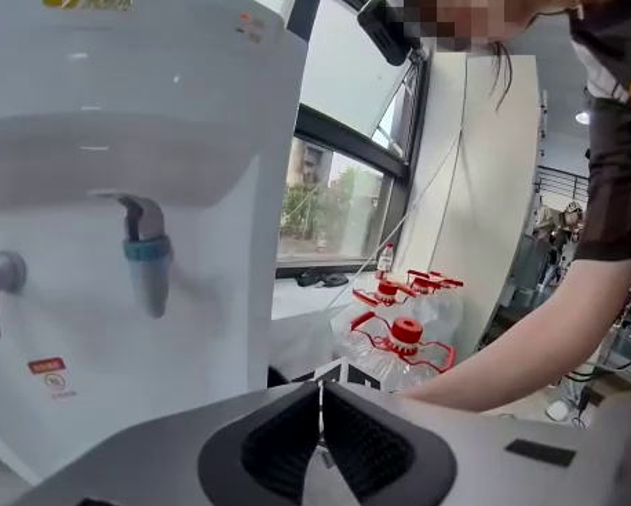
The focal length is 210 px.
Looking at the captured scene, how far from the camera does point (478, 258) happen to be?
3.027 feet

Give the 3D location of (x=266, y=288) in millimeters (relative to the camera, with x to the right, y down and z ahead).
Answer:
(-44, 32, 181)

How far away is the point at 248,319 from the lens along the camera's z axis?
0.179m

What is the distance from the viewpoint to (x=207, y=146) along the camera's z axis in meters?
0.117

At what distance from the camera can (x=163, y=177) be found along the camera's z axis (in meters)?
0.106

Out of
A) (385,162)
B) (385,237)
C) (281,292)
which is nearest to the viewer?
(281,292)

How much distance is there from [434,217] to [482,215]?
0.887 feet

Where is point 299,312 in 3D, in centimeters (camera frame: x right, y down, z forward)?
(-4.9, 18.1, 61.8)

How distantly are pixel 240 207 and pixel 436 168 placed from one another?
1.315m

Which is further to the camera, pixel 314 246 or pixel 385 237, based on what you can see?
pixel 385 237

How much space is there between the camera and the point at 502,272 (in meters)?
0.823

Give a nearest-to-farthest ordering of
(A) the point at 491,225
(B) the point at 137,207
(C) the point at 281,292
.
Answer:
(B) the point at 137,207, (C) the point at 281,292, (A) the point at 491,225

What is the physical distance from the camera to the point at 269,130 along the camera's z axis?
14.1 cm

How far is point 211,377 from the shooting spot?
16.7cm

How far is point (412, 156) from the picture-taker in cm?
119.2

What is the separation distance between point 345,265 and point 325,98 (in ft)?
2.615

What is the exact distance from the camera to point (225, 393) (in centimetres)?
18.1

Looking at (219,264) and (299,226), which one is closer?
(219,264)

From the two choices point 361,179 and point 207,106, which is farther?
point 361,179

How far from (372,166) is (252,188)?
3.633 ft

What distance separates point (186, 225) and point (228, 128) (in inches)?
2.66

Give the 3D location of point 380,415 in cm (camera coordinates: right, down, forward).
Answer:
(2.5, 6.1, 6.3)

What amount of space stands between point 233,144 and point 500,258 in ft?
3.932
